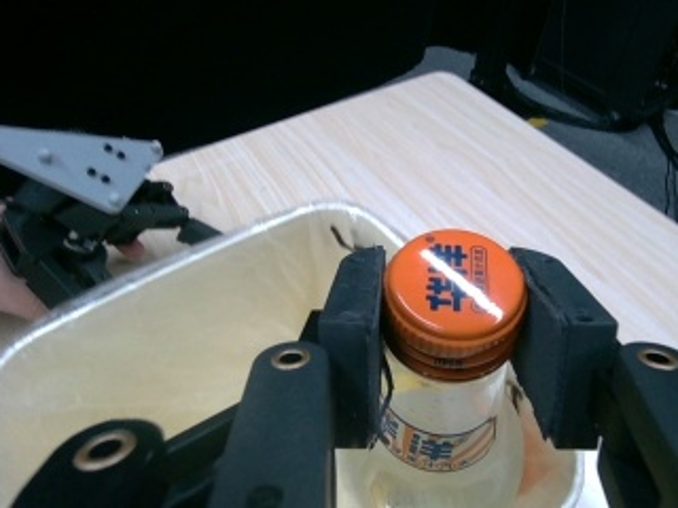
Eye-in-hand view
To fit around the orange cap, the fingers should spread 2.5cm.
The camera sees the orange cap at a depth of 8.7cm.
